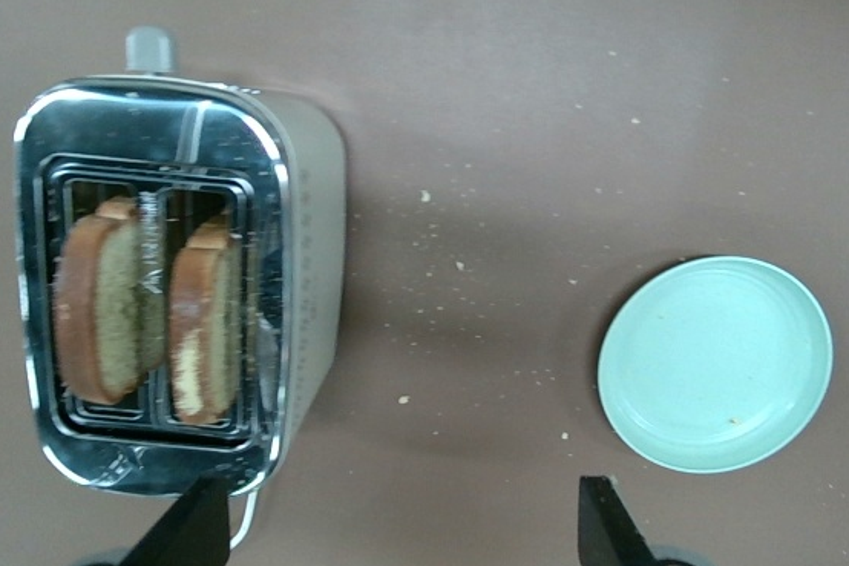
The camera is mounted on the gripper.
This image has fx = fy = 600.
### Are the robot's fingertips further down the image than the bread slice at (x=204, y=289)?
Yes.

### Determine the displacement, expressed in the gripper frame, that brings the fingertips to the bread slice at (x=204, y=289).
Left by 106 mm, then up by 39 mm, then forward by 127 mm.

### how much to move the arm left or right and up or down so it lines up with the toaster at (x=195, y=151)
Left by 119 mm, then up by 108 mm.

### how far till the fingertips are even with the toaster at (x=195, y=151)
Approximately 154 mm.

